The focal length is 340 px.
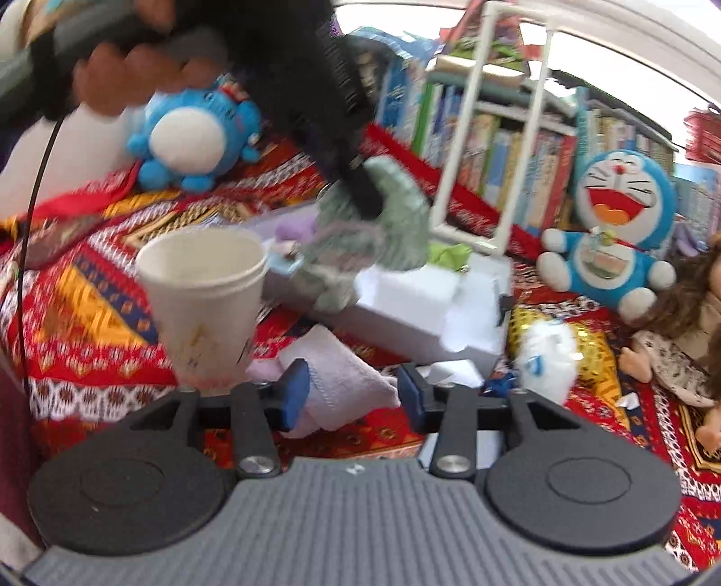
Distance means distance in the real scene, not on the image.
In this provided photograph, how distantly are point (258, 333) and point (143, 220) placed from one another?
0.319 m

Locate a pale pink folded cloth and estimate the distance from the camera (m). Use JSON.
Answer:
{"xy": [343, 379], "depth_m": 0.140}

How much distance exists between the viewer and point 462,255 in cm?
34.2

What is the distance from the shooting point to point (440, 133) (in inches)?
20.98

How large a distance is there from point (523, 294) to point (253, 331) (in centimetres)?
35.3

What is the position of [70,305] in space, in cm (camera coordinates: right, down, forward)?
(-27.9, 1.7, 23.9)

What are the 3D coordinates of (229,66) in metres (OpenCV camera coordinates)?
(-0.060, -0.104, 0.124)

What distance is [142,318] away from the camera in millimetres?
251

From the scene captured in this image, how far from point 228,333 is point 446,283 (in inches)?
7.22

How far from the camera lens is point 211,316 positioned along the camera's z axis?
6.12 inches

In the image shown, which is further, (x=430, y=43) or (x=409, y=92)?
(x=430, y=43)

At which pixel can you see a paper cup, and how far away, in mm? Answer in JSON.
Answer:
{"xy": [203, 298], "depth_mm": 147}

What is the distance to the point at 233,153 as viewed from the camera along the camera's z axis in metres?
0.585

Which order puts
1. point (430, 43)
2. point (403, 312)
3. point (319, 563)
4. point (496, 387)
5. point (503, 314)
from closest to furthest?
point (319, 563) < point (496, 387) < point (403, 312) < point (503, 314) < point (430, 43)

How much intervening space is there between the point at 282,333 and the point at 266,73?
7.82 inches

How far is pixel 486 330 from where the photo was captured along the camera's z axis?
0.989 ft

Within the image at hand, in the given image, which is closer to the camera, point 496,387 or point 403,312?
point 496,387

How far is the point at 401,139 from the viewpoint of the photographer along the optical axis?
21.48 inches

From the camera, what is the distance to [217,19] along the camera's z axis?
0.097 m
